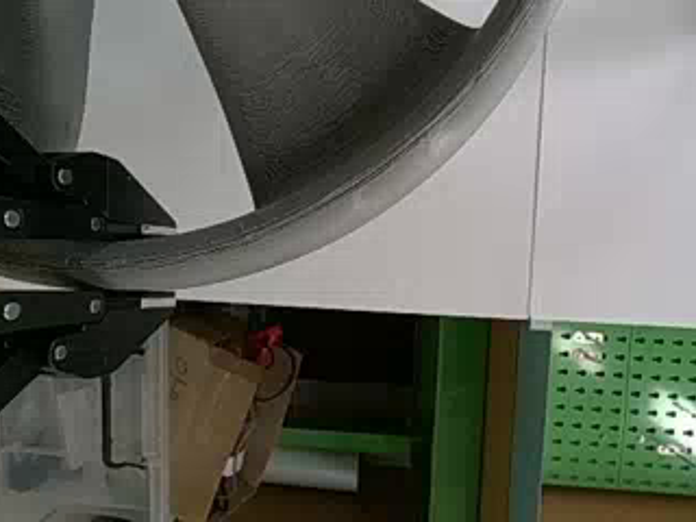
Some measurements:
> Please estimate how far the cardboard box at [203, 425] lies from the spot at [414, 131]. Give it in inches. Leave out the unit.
31.0
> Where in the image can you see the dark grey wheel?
[357, 201]
